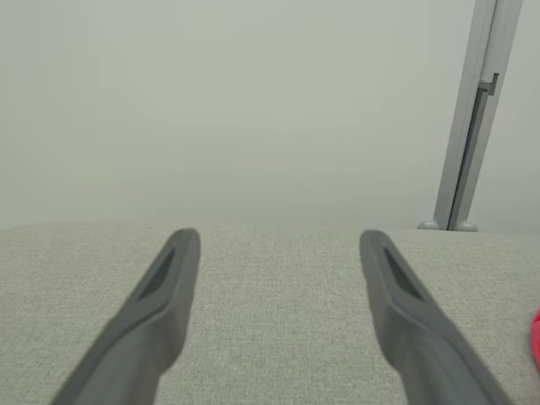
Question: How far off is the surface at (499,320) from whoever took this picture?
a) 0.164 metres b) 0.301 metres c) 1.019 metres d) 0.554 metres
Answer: b)

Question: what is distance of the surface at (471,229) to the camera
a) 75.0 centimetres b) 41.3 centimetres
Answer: a)

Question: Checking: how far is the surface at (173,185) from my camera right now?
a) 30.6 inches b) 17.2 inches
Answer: a)

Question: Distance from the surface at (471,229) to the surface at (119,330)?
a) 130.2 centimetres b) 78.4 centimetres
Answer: b)

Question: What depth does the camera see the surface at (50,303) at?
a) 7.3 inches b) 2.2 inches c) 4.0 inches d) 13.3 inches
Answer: d)

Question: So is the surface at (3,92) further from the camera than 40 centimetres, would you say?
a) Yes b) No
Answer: a)

